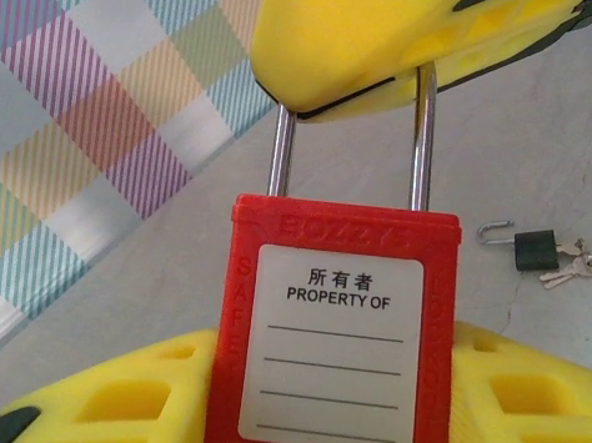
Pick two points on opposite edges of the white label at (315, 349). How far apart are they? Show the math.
Physical size ≈ 2.6 cm
Edge pixels: (249, 343), (417, 360)
Apparent size = √((417 - 249)² + (360 - 343)²) = 169 px
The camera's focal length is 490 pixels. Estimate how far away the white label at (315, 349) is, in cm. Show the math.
Distance from the camera = focal length × physical size / apparent size = 490 × 2.6 / 169 = 7.5 cm
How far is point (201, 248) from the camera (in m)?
0.542
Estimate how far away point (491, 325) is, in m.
0.335
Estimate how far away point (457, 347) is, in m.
0.079
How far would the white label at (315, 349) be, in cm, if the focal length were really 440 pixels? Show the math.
Distance from the camera = focal length × physical size / apparent size = 440 × 2.6 / 169 = 6.8 cm
